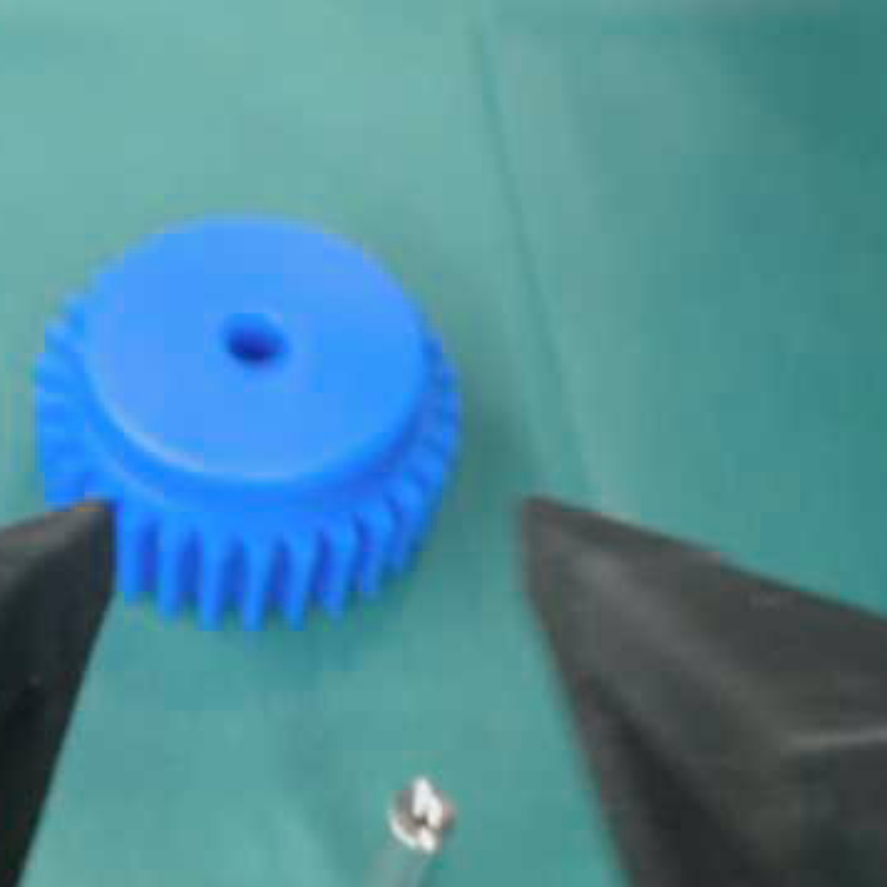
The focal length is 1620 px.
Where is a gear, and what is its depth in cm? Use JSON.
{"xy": [249, 418], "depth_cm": 31.1}
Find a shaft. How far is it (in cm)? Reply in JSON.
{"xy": [403, 855], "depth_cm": 26.4}
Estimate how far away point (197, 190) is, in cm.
39.5
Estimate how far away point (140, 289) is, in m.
0.327
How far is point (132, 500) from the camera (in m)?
0.312
